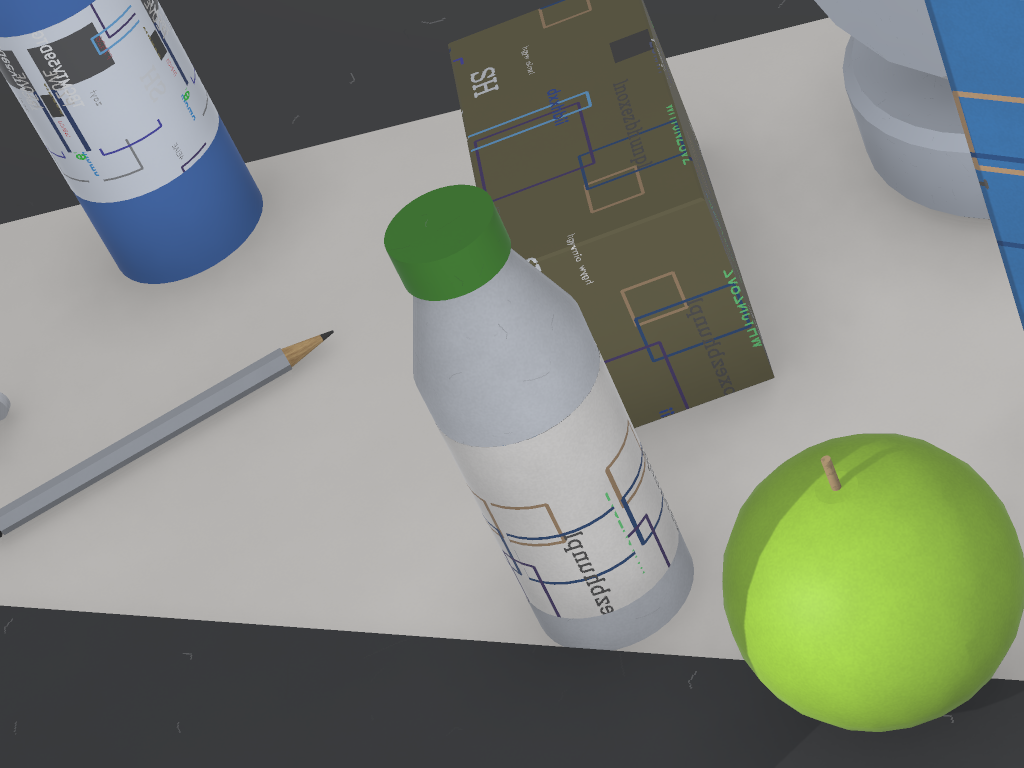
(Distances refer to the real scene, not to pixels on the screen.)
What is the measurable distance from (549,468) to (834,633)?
9.6cm

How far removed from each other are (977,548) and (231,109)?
0.599 m

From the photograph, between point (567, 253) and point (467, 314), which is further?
point (567, 253)

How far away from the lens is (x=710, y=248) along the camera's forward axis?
0.742 metres

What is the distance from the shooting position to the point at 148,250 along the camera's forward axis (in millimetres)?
920

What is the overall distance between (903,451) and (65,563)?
12.47 inches

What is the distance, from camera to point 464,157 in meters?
0.922

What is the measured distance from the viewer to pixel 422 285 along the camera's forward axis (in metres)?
0.644

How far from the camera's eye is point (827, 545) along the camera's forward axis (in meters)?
0.619

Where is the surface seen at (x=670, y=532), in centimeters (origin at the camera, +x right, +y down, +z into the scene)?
(4.5, 4.2, 71.4)

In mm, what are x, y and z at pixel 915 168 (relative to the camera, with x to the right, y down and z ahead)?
(126, -67, 794)

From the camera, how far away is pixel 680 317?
75.7 centimetres

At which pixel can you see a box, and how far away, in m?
[611,197], 0.746 m

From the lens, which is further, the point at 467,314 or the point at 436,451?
the point at 436,451

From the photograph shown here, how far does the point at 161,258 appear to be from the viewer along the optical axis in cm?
92.2

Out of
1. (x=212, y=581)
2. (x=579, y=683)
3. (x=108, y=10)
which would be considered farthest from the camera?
(x=108, y=10)

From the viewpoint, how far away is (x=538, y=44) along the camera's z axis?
819 mm

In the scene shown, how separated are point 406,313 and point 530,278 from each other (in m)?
0.212
